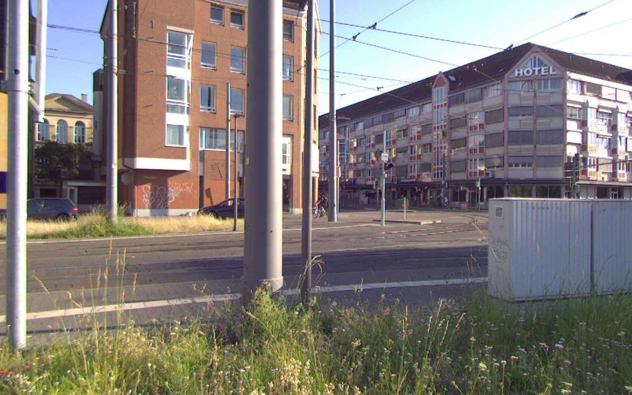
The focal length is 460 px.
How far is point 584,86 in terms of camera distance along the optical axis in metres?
58.5

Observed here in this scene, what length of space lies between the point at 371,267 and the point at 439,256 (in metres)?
2.62

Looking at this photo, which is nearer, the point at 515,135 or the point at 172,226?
the point at 172,226

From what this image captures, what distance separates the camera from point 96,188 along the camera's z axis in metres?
44.7

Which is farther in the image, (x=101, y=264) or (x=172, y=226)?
(x=172, y=226)

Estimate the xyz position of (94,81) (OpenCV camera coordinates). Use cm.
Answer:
(-3477, -1742, 7215)

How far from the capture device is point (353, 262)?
9.38 meters

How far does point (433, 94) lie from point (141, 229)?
6009 cm

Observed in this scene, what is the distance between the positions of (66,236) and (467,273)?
40.7 feet

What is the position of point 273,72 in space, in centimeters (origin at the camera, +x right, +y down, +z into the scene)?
(-42, -117, 452)

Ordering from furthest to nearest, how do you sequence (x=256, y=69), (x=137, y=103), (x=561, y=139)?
(x=561, y=139) > (x=137, y=103) > (x=256, y=69)

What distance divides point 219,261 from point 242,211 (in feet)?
17.0

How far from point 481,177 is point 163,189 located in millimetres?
41908

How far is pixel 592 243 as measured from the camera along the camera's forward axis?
5.48 m

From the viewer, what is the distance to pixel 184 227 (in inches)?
758

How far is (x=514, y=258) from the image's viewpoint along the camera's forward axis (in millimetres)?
5092

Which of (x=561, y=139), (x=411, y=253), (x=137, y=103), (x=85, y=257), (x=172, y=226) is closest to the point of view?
(x=85, y=257)

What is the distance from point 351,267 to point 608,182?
66.3 meters

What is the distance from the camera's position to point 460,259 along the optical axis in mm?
9946

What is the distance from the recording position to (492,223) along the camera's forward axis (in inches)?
207

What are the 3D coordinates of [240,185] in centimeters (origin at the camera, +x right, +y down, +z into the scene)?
(-74, -12, 453)

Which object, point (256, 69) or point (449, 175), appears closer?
point (256, 69)

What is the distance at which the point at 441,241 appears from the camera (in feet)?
45.9
